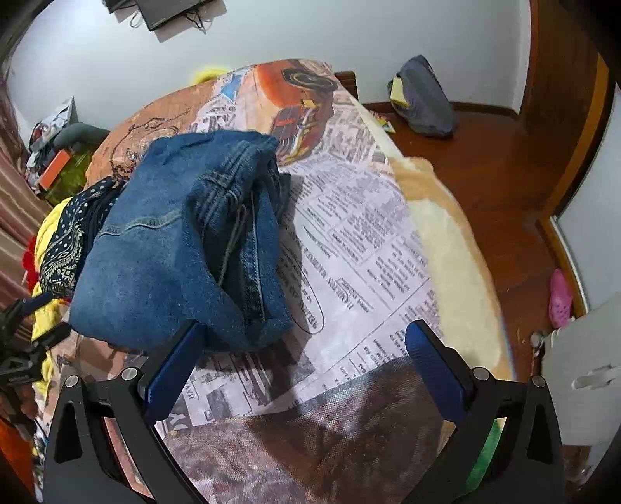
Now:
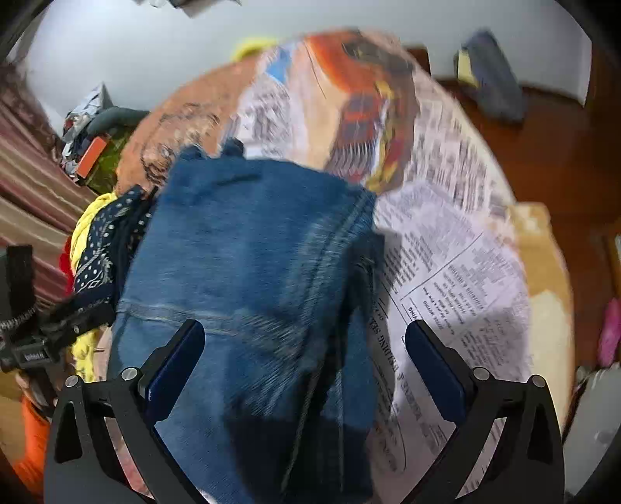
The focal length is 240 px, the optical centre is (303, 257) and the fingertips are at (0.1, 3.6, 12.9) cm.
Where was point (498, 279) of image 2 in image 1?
[375, 190]
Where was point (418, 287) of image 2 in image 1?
[313, 198]
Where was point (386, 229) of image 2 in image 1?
[293, 174]
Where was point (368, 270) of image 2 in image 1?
[274, 178]
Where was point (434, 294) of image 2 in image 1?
[324, 200]
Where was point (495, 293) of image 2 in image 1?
[372, 196]
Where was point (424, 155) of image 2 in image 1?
[330, 139]
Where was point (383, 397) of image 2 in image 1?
[293, 266]
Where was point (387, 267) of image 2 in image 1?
[293, 193]
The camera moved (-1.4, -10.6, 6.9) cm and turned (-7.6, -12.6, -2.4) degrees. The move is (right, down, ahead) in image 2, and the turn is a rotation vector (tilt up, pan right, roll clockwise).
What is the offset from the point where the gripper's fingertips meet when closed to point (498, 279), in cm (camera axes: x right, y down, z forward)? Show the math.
Same point in image 1: (375, 190)
Lens distortion: too large to triangulate
Depth ≈ 12.2 cm
Right of the camera ≈ 13.3 cm
Down from the camera ≈ 1.5 cm
Offset = (right, down, depth) − fingertips = (13.3, 1.5, 12.2) − (0.1, 3.6, 12.9) = (13.2, -2.1, -0.7) cm
Would closing now pinch that exact spot? no
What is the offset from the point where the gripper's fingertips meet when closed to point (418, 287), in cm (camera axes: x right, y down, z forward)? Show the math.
Same point in image 1: (313, 198)
Lens distortion: small
Without the rotation = (313, 198) rotated by (7.6, 12.6, 2.4) degrees = (372, 162)
Disparity in y = 162 − 287 = -125 px
Pixels from centre = 162 − 257 = -95 px
Depth = (focal length × move down − pixels from centre × move ahead) / disparity = (240 × (-10.6) − (-95) × 6.9) / (-125) = (-2544 − (-655.5)) / (-125) = -1888.5 / (-125) = 15.1 cm
Right of the camera ≈ 8.0 cm
Down from the camera ≈ 2.0 cm
Offset = (right, down, depth) − fingertips = (8.0, 2.0, 15.1) − (0.1, 3.6, 12.9) = (7.9, -1.6, 2.2) cm
Would closing now pinch that exact spot? no
